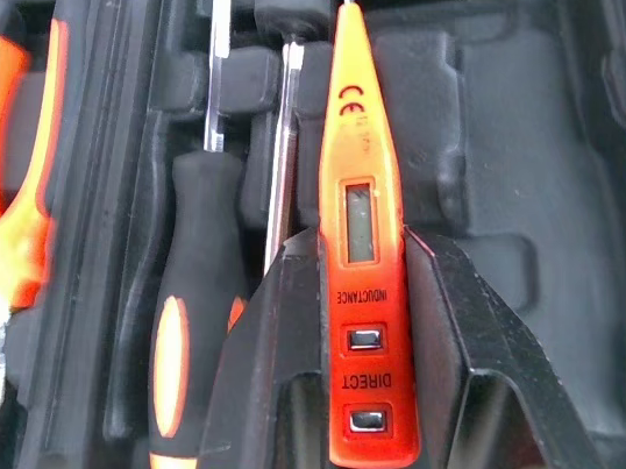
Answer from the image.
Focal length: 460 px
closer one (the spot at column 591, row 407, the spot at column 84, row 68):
the spot at column 591, row 407
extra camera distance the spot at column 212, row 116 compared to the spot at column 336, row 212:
30 mm
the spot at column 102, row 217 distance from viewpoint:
120 mm
